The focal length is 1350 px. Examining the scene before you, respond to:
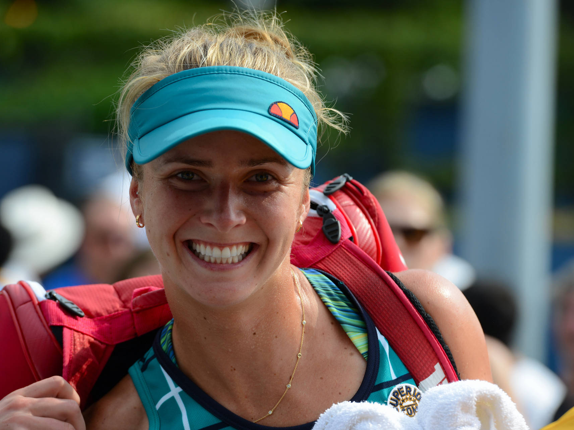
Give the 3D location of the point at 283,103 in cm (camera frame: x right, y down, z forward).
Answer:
(-1, -25, 299)

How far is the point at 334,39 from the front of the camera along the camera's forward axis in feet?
110

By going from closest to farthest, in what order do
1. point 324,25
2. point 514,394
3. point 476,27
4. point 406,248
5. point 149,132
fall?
point 149,132 < point 514,394 < point 406,248 < point 476,27 < point 324,25

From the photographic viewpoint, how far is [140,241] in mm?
11596

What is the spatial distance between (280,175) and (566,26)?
33.7 m

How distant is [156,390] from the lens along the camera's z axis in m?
3.26

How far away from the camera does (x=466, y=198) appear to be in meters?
10.4

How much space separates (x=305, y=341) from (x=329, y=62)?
3108 cm

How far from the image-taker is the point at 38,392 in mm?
2943

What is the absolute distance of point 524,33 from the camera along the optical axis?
9340 millimetres

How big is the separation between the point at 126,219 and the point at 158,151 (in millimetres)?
7205

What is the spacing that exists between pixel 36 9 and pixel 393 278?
30509 millimetres

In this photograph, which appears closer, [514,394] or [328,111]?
[328,111]

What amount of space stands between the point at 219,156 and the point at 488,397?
851mm

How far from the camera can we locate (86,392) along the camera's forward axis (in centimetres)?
326

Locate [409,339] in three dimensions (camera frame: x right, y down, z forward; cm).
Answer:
(29, 30, 321)

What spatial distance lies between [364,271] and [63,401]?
93 centimetres

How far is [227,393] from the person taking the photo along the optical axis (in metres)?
3.21

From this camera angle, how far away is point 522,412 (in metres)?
6.44

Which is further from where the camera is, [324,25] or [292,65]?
[324,25]

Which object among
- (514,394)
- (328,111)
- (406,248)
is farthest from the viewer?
(406,248)

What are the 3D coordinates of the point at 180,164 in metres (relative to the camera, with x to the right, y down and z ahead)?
(-0.23, -0.11, 2.89)

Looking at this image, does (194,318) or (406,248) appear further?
(406,248)
